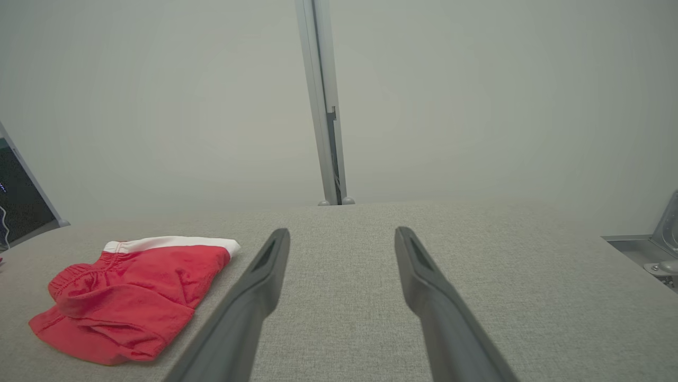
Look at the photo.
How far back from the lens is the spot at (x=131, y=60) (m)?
0.649 m
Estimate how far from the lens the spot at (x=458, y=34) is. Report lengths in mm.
573 mm
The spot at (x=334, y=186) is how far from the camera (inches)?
30.9 in
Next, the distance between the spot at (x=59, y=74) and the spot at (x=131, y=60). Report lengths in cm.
23.2 cm
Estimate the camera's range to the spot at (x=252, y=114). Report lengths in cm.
69.2 cm
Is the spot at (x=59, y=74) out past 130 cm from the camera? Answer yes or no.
no
